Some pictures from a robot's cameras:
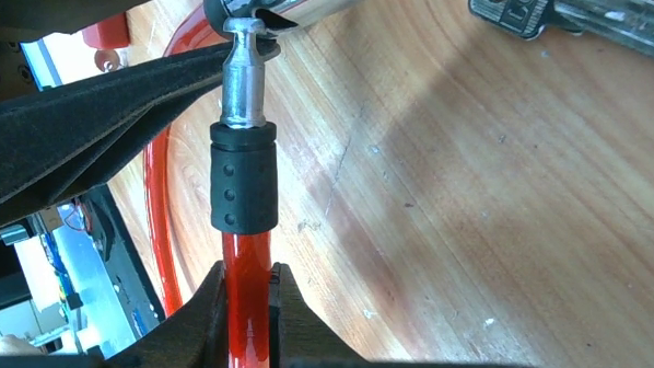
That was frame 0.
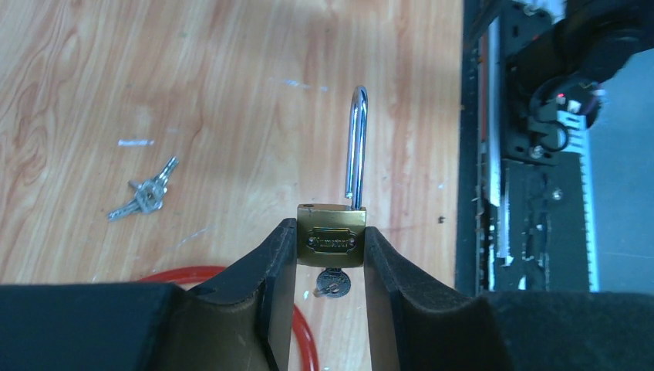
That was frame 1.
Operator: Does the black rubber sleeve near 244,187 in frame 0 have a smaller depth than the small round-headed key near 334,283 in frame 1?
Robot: Yes.
